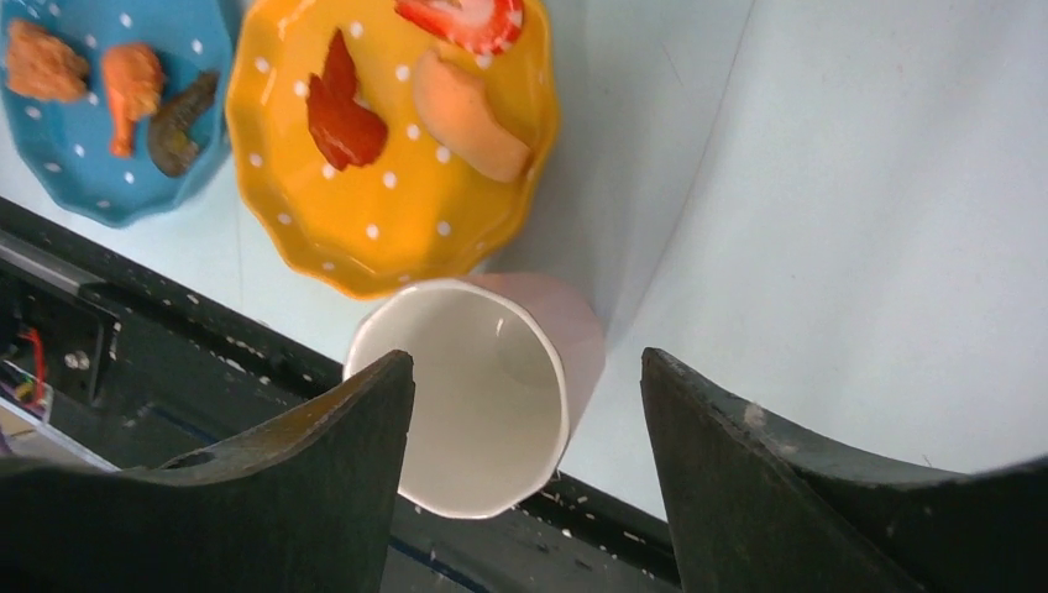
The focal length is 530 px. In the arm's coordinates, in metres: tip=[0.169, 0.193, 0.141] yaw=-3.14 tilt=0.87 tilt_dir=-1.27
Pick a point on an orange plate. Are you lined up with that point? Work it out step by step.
Orange plate: pixel (391, 222)
Spot straight below the gripper: (550, 347)
Error right in the image ≈ -0.120 m
Error up in the image ≈ 0.049 m
Image right, in the arm's axes = (cos(yaw), sin(yaw)) = (cos(-3.14), sin(-3.14)) = (-1.000, -0.002)
Image up, in the arm's axes = (-sin(yaw), cos(yaw)) = (0.002, -1.000)
Move = error right × image right + error up × image up = -0.120 × (-1.000, -0.002) + 0.049 × (0.002, -1.000) = (0.120, -0.049) m
Target = tip + move = (0.169, 0.193) + (0.120, -0.049) = (0.289, 0.144) m
Distance to move = √(0.120² + (-0.049)²) = 0.130 m
Lined up (within 0.02 m)? 0.130 ≥ 0.02, so no
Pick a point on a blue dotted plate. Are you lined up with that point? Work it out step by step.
Blue dotted plate: pixel (110, 188)
Spot straight below the gripper: (550, 347)
Error right in the image ≈ -0.335 m
Error up in the image ≈ 0.078 m
Image right, in the arm's axes = (cos(yaw), sin(yaw)) = (cos(-3.14), sin(-3.14)) = (-1.000, -0.002)
Image up, in the arm's axes = (-sin(yaw), cos(yaw)) = (0.002, -1.000)
Move = error right × image right + error up × image up = -0.335 × (-1.000, -0.002) + 0.078 × (0.002, -1.000) = (0.335, -0.077) m
Target = tip + move = (0.169, 0.193) + (0.335, -0.077) = (0.504, 0.116) m
Distance to move = √(0.335² + (-0.077)²) = 0.344 m
Lined up (within 0.02 m)? 0.344 ≥ 0.02, so no
